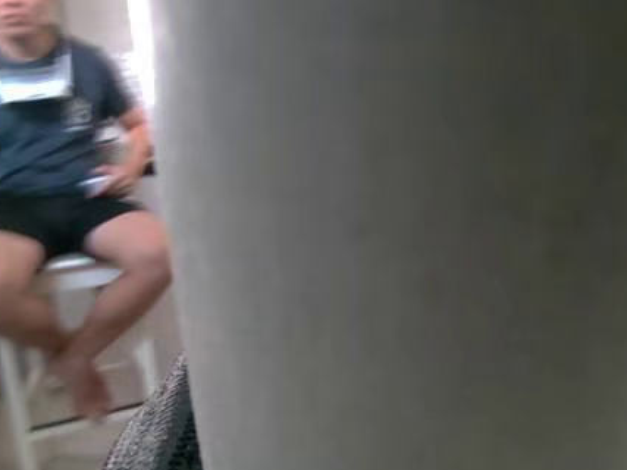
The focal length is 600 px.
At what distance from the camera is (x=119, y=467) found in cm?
6.4

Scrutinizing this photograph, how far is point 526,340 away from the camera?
0.161 ft

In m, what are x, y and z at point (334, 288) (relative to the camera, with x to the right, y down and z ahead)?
(0.002, 0.005, 0.050)

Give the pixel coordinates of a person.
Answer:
(43, 172)

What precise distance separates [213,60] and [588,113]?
1.14 inches

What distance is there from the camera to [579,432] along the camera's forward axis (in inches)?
2.10

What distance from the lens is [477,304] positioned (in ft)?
0.16

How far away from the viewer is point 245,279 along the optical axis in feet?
0.18

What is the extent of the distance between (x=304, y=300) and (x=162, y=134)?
2.1 centimetres

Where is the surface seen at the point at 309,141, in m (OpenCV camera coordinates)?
(0.000, -0.007, 0.047)

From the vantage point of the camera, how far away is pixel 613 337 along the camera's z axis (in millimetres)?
50

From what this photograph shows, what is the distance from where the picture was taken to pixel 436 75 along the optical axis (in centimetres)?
4.3

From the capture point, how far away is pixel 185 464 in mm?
62
